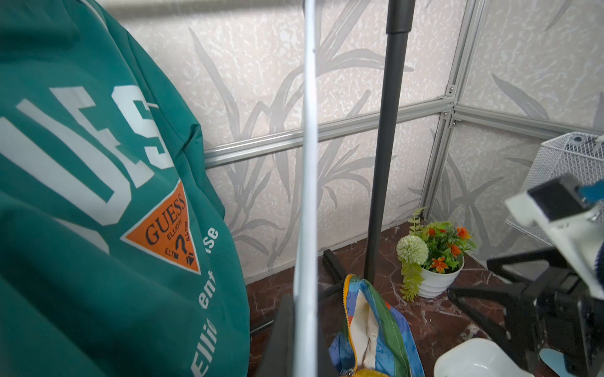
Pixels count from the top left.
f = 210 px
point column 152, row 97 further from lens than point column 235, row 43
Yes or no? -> no
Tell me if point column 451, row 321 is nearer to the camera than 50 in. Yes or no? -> yes
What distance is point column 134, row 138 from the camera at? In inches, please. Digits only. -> 7.7
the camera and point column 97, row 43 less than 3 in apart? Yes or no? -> no
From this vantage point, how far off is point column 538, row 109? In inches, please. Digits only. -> 18.4
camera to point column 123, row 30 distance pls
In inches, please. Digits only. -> 9.8
